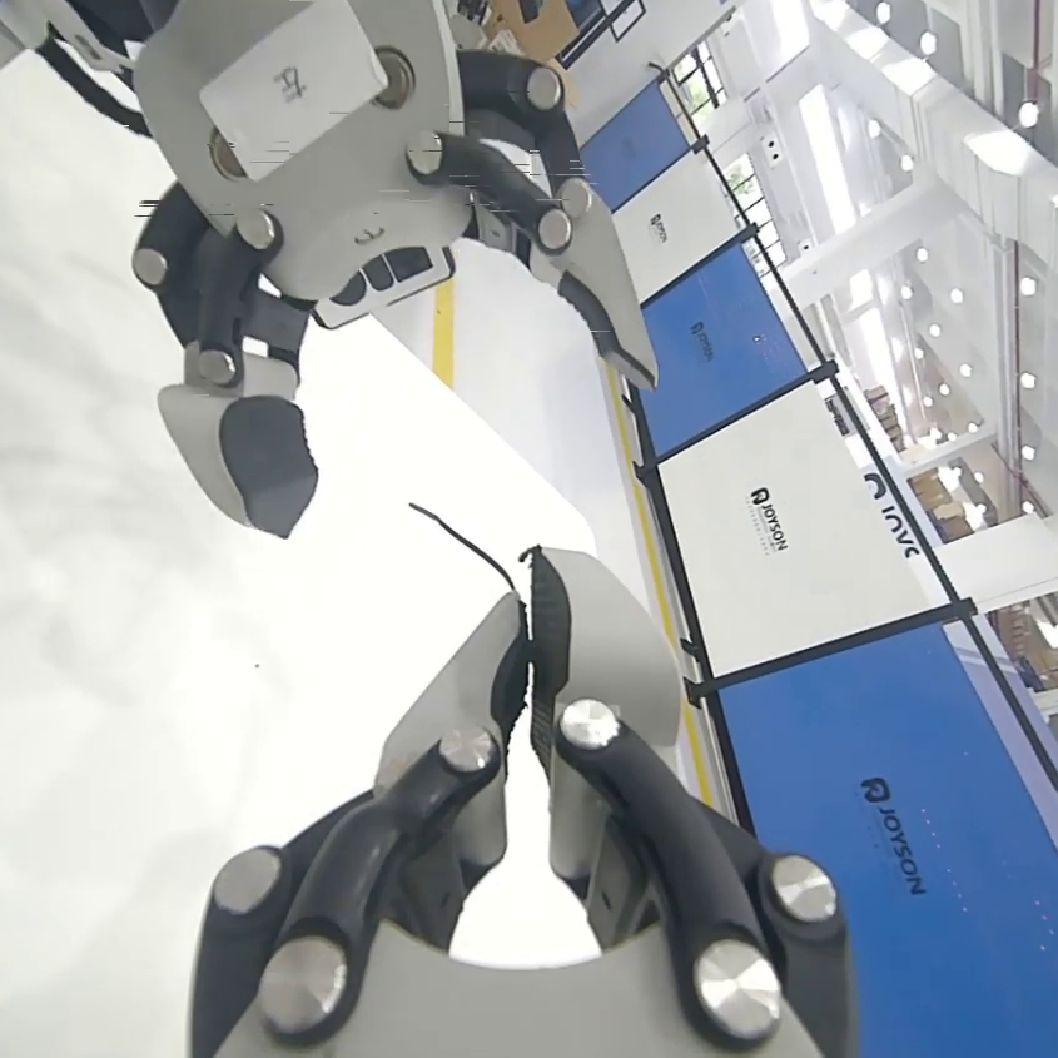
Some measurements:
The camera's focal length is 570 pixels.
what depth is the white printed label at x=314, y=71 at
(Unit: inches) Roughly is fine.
5in.

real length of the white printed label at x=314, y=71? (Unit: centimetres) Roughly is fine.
4cm.

